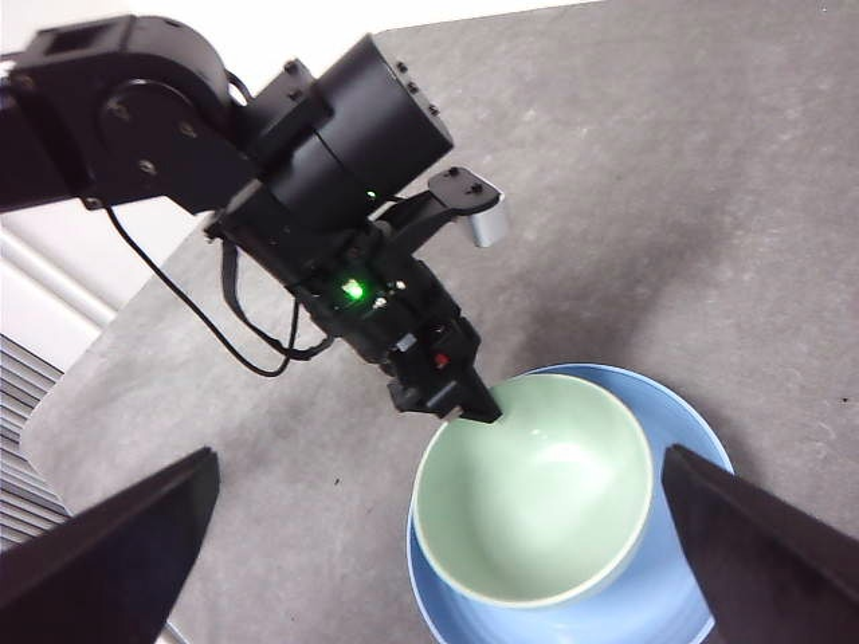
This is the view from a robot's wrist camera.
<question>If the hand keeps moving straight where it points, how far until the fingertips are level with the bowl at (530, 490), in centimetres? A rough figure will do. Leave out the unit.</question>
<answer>20</answer>
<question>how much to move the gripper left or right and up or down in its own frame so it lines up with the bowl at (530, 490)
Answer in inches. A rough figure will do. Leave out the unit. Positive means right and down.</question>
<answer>[2, 6]</answer>
